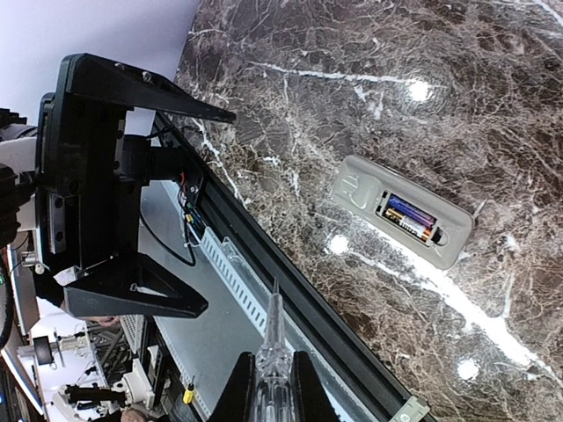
How far does the camera sit from the spot at pixel (69,351)? 97.4 in
Based on this photo, what's the distance between the spot at pixel (50,242) and the spot at pixel (504,302)? 12.4 in
Estimate the distance that separates the spot at pixel (69,351) and the spot at pixel (219,389). 121.0 in
The spot at pixel (337,403) further away than the spot at pixel (219,389)? no
What's the z-distance of the spot at pixel (50,242) from the camera? 5.5 in
What depth would a depth sensor at the camera report for the spot at pixel (507,54)? 6.4 in
I need to know: is the spot at pixel (383,170) over 20 in from the camera? no
